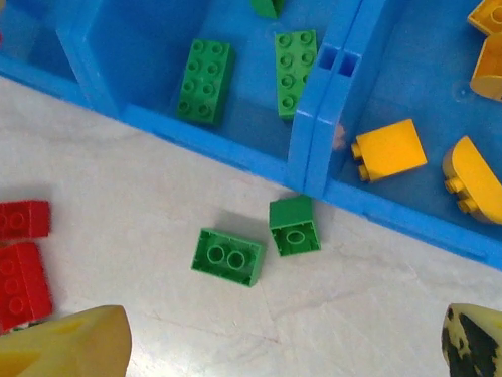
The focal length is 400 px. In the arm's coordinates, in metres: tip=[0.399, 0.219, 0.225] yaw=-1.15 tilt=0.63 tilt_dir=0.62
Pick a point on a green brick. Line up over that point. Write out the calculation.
Green brick: at (233, 258)
Spot straight below the gripper: (324, 267)
Offset right in the image ≈ -0.066 m
Offset up in the image ≈ 0.007 m
Image right, in the arm's axes = (cos(yaw), sin(yaw)) = (cos(-1.15), sin(-1.15)) = (0.408, -0.913)
Image up, in the arm's axes = (-sin(yaw), cos(yaw)) = (0.913, 0.408)
Move = offset right * image right + offset up * image up = -0.066 * (0.408, -0.913) + 0.007 * (0.913, 0.408) = (-0.021, 0.063) m
Goal = tip + move = (0.399, 0.219) + (-0.021, 0.063) = (0.378, 0.282) m
Distance to move = sqrt((-0.021)^2 + 0.063^2) = 0.066 m
Lined up to begin with (within 0.02 m)? 0.066 >= 0.02, so no
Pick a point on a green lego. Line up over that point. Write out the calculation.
Green lego: at (210, 59)
Spot straight below the gripper: (324, 267)
Offset right in the image ≈ -0.082 m
Offset up in the image ≈ 0.160 m
Image right, in the arm's axes = (cos(yaw), sin(yaw)) = (cos(-1.15), sin(-1.15)) = (0.408, -0.913)
Image up, in the arm's axes = (-sin(yaw), cos(yaw)) = (0.913, 0.408)
Move = offset right * image right + offset up * image up = -0.082 * (0.408, -0.913) + 0.160 * (0.913, 0.408) = (0.113, 0.140) m
Goal = tip + move = (0.399, 0.219) + (0.113, 0.140) = (0.512, 0.359) m
Distance to move = sqrt(0.113^2 + 0.140^2) = 0.180 m
Lined up to begin with (within 0.02 m)? 0.180 >= 0.02, so no
